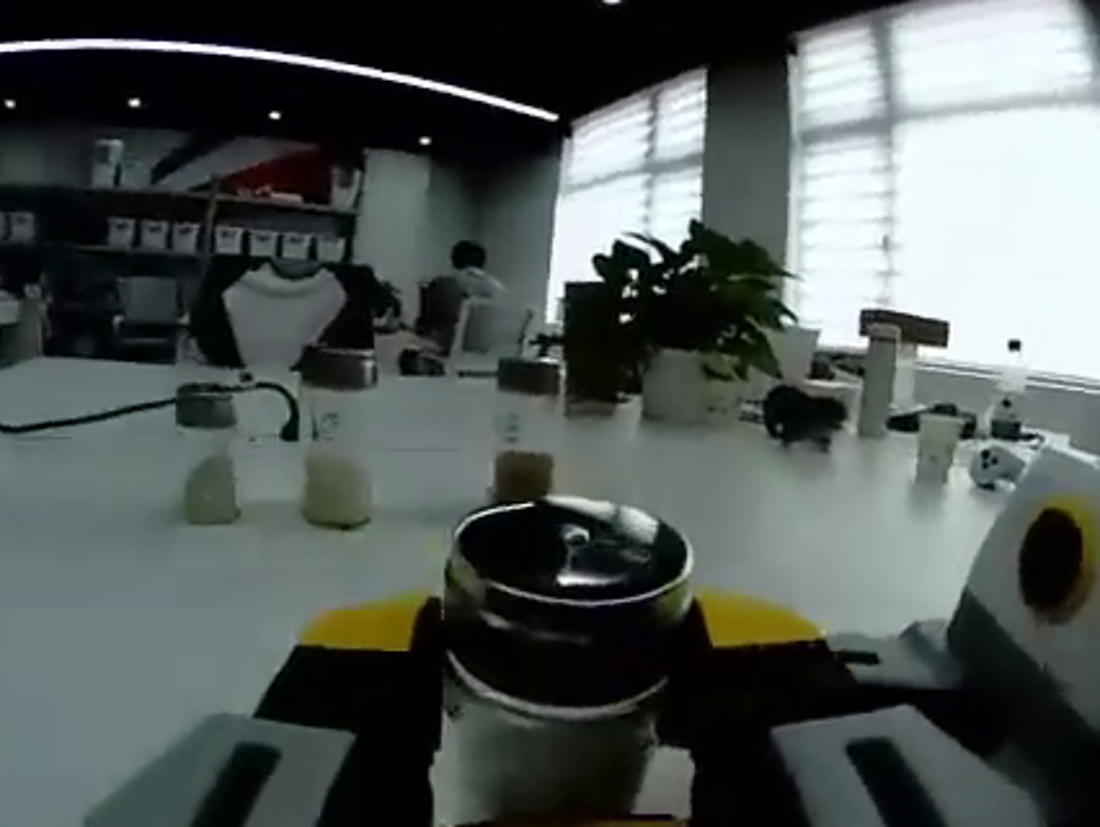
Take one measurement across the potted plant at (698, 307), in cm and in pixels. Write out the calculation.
True size ≈ 31.5 cm
Opposite edges: (684, 243), (723, 414)
Size in the image = √((723 − 684)² + (414 − 243)²) = 175 px
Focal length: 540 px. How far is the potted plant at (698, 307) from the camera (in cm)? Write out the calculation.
Depth = focal length × true size / size in the image = 540 × 31.5 / 175 = 97.2 cm
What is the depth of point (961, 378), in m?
1.74
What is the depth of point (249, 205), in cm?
422.1
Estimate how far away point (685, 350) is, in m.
0.95
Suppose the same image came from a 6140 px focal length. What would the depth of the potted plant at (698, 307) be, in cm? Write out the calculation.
Depth = focal length × true size / size in the image = 6140 × 31.5 / 175 = 1105.2 cm
